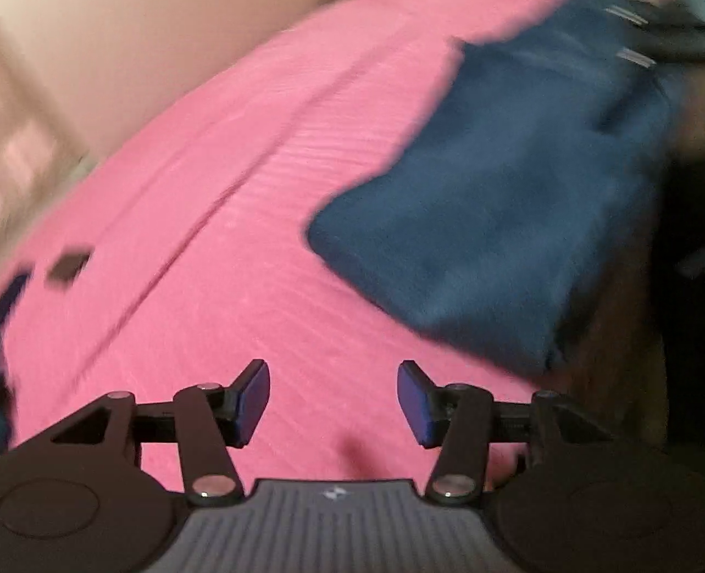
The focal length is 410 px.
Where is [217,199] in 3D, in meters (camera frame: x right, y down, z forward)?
(-0.159, -0.102, 0.460)

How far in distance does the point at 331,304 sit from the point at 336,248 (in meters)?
0.036

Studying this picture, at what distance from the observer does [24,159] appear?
4.696 feet

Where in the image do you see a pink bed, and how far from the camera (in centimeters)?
(244,226), 38.8 centimeters

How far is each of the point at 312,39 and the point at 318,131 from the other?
650 millimetres

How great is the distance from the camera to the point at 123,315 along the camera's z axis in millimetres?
386

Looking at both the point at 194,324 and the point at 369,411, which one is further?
the point at 194,324

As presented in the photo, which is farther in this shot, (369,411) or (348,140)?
(348,140)

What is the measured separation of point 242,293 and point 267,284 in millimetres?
24

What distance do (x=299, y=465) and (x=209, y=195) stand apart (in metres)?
0.379

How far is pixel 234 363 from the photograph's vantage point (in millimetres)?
264

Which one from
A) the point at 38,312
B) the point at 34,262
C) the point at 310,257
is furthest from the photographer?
the point at 34,262

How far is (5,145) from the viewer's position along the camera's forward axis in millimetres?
1345

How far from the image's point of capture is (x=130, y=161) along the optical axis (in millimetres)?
876

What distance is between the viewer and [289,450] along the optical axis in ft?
0.672

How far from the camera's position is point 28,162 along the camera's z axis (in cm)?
145.3

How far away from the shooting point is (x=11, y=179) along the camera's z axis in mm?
1425

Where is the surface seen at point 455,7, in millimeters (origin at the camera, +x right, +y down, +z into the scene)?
(213, -552, 663)
